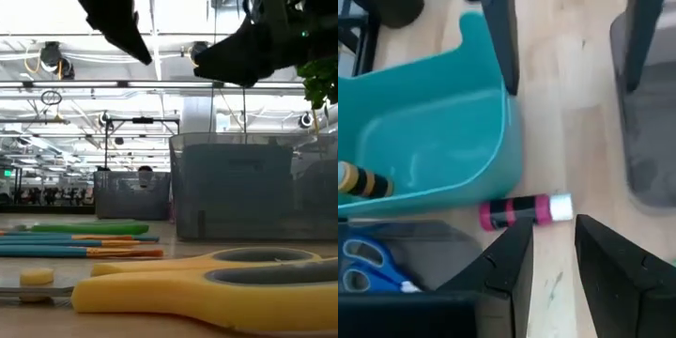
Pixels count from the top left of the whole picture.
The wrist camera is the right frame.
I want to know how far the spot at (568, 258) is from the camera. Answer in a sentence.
The z-distance from the camera to the spot at (568, 258) is 31.7 centimeters.
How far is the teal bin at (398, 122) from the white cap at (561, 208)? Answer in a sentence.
The 3D distance between the teal bin at (398, 122) and the white cap at (561, 208) comes to 27.3 centimeters.
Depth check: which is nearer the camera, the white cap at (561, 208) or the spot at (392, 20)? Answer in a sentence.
Of the white cap at (561, 208) and the spot at (392, 20), the camera is closer to the white cap at (561, 208).
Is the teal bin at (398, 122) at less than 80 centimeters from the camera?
Yes.
